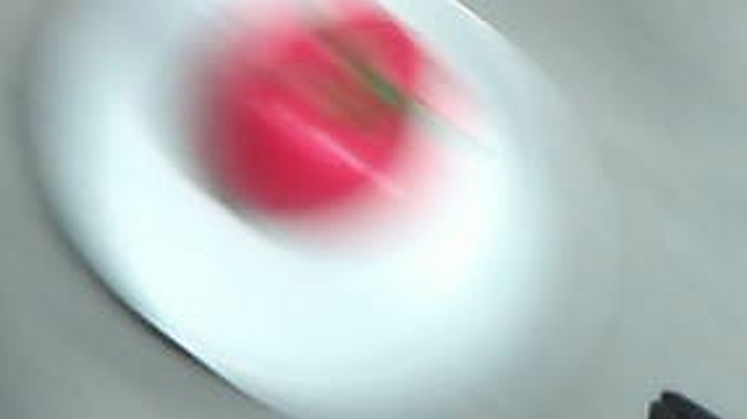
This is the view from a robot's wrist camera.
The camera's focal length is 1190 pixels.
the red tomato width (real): 2.9 in
